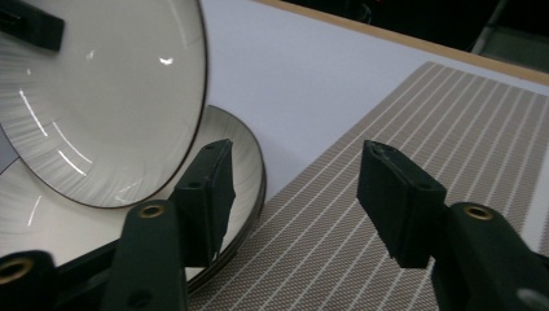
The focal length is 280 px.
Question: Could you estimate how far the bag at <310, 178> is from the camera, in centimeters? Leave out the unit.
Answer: can't see any bag

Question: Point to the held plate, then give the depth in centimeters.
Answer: <97, 110>, 20 centimeters

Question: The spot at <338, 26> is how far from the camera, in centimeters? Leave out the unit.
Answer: 49

